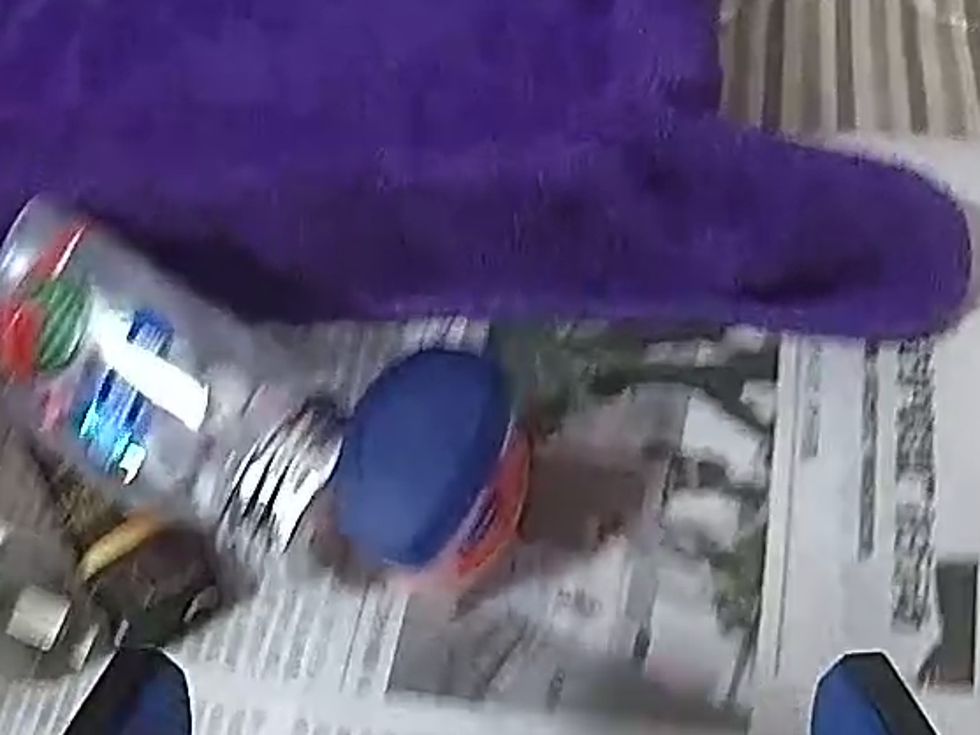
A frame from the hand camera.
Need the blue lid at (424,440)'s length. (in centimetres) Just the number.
3.5
